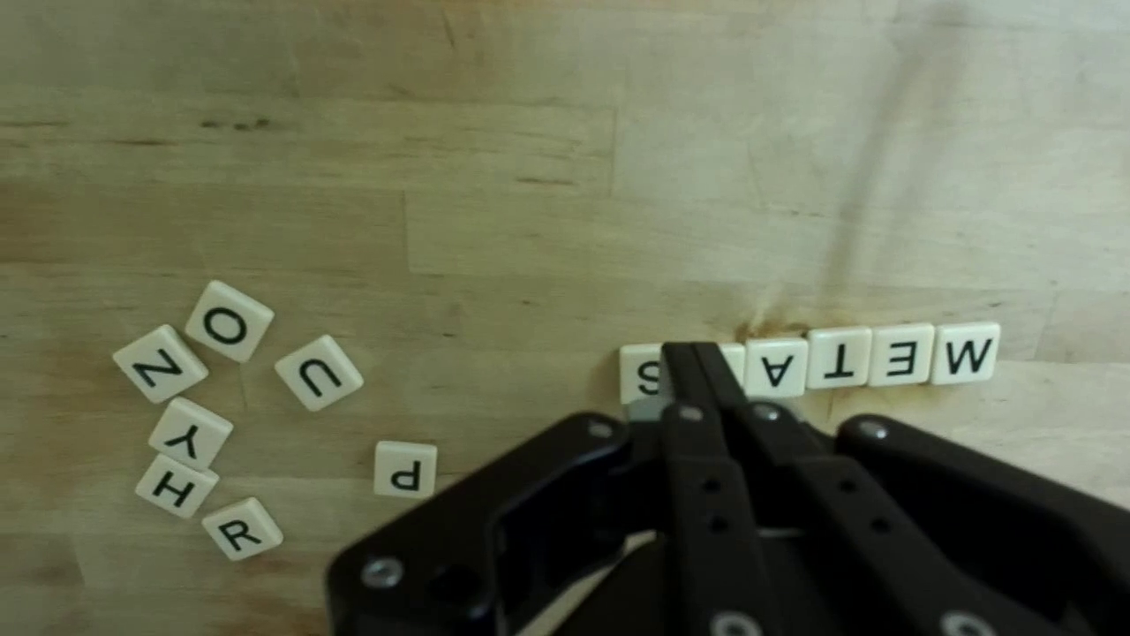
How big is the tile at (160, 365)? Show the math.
Physical span ≈ 1.9 cm
Endpoints: (138, 338), (182, 391)
Apparent span = √((182 - 138)² + (391 - 338)²) = 69 px
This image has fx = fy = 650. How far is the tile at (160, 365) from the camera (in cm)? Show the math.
Distance = focal length · physical span / apparent span = 650 · 1.9 / 69 = 17.9 cm
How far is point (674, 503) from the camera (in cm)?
9.3
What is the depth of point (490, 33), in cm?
16.0
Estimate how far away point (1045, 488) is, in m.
0.10
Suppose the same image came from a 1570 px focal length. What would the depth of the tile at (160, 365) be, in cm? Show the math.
Distance = focal length · physical span / apparent span = 1570 · 1.9 / 69 = 43.2 cm
